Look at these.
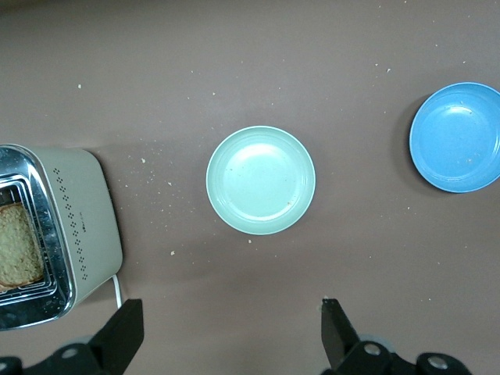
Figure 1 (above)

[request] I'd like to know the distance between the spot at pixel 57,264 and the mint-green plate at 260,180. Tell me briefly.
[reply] It's about 0.344 m.
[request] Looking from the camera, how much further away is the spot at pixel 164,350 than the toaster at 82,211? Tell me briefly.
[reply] Something like 0.148 m.
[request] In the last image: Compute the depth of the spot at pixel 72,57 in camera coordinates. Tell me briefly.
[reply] 0.549 m from the camera.
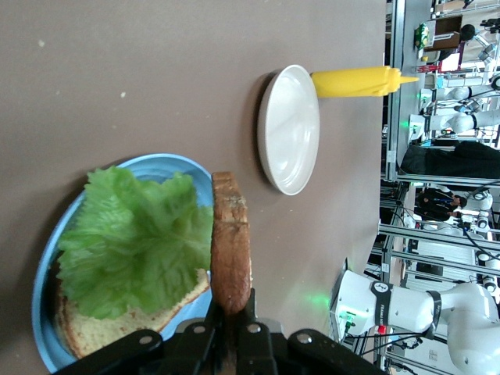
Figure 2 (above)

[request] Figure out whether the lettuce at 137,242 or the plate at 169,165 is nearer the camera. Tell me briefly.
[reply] The lettuce is closest.
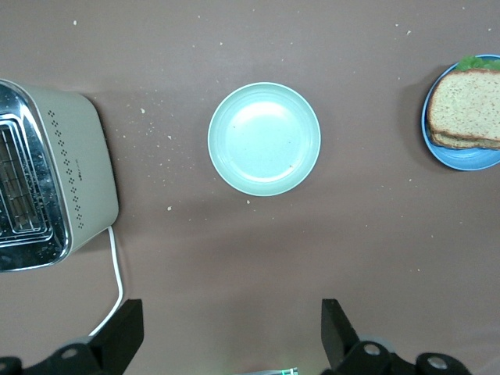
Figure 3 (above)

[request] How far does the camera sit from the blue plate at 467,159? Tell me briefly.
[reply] I'd say 0.560 m.
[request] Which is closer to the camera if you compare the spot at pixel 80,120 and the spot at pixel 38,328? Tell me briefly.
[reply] That's the spot at pixel 80,120.
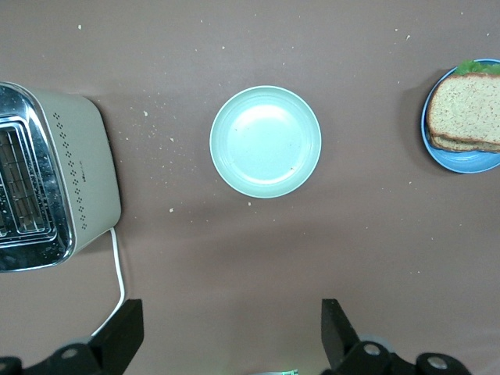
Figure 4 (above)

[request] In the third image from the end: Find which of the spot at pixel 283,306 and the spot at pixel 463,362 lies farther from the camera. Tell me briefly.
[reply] The spot at pixel 463,362, I'd say.
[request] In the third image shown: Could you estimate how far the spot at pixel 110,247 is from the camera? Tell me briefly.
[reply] Maybe 0.596 m.
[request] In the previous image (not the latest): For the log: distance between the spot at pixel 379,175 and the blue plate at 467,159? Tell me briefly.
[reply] Close to 0.161 m.
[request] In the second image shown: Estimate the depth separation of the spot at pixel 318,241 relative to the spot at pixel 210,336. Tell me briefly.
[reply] Close to 0.652 m.
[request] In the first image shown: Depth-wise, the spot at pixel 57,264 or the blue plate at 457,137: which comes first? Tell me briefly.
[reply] The spot at pixel 57,264 is the nearer one.
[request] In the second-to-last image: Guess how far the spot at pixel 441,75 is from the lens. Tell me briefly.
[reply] The camera is 0.540 m from the spot at pixel 441,75.
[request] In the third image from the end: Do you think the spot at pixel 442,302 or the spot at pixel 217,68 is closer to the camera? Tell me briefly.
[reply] The spot at pixel 217,68 is the nearer one.
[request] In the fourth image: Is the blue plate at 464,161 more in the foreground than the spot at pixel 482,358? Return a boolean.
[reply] true
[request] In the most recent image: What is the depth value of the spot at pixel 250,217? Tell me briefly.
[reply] That's 0.593 m.
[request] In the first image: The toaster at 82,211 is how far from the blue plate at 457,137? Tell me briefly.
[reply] Around 0.663 m.
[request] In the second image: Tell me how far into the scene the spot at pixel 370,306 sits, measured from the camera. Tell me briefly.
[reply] About 0.935 m from the camera.
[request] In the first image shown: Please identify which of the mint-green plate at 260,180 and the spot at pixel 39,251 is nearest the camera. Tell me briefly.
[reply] The spot at pixel 39,251 is closer to the camera.
